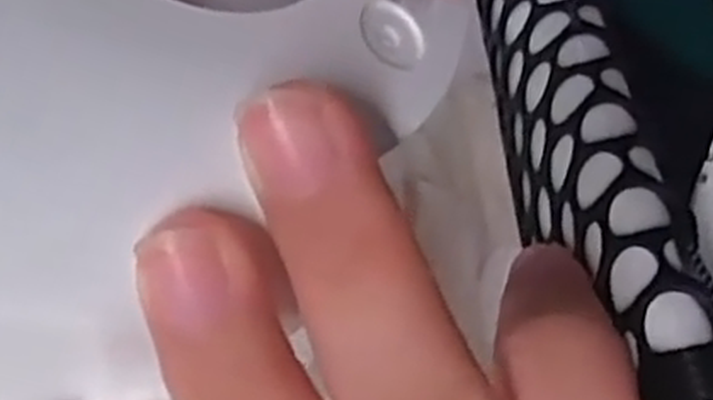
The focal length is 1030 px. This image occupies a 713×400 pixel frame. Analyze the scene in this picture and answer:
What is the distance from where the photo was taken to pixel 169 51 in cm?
12.2

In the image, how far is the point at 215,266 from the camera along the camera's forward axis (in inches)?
4.68

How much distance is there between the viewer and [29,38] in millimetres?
113

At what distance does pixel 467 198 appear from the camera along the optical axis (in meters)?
0.240

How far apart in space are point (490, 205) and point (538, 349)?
104 millimetres

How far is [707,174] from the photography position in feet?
0.784

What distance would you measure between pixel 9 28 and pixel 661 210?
0.094m

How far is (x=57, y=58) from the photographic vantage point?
0.116 meters

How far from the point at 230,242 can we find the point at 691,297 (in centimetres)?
6.4

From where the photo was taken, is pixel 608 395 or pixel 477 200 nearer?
pixel 608 395

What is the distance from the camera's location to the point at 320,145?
0.393 feet

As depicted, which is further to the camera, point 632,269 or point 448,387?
point 632,269

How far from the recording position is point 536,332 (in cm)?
13.9

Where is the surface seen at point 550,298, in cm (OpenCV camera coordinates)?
(2.8, 1.4, 14.8)

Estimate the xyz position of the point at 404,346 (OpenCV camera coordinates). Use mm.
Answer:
(6, 17, 122)

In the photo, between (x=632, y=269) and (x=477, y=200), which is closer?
(x=632, y=269)

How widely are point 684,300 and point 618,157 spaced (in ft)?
0.102

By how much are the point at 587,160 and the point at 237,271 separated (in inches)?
2.80

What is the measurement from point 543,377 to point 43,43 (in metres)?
0.073

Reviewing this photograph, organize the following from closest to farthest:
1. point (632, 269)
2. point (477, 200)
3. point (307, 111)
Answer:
1. point (307, 111)
2. point (632, 269)
3. point (477, 200)

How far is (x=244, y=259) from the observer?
0.120 meters

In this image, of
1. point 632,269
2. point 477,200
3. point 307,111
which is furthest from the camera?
point 477,200

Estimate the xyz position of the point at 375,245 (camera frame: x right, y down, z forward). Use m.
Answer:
(0.002, 0.005, 0.121)
